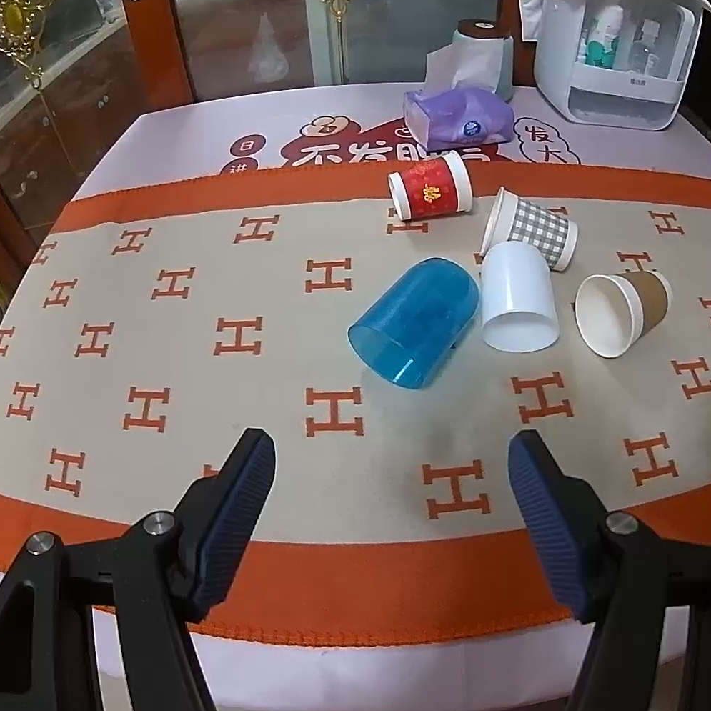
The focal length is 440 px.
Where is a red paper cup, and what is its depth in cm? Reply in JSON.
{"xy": [434, 189], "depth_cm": 45.4}
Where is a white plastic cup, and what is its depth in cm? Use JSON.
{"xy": [517, 301], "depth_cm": 35.2}
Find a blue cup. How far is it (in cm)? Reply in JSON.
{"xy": [410, 330], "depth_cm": 34.5}
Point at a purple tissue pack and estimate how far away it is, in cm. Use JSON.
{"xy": [461, 117], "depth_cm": 56.3}
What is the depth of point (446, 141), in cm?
57.4
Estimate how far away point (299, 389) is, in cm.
36.8
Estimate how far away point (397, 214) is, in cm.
50.3
